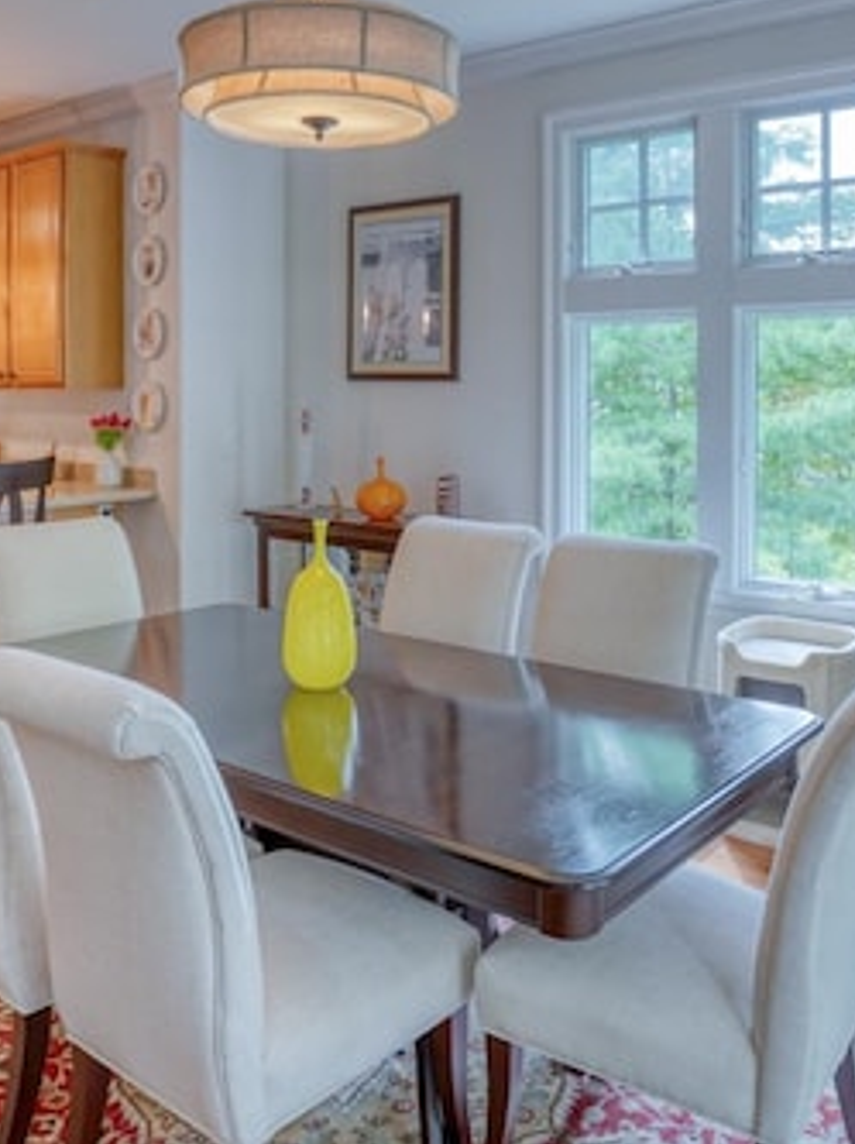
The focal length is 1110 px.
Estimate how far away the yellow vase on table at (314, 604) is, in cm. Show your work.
Edges: (319, 517), (319, 692)
True size ≈ 35.8 cm
Apparent size = 692 − 517 = 175 px
Distance = focal length × true size ÷ apparent size = 1110 × 35.8 ÷ 175 = 227.1 cm
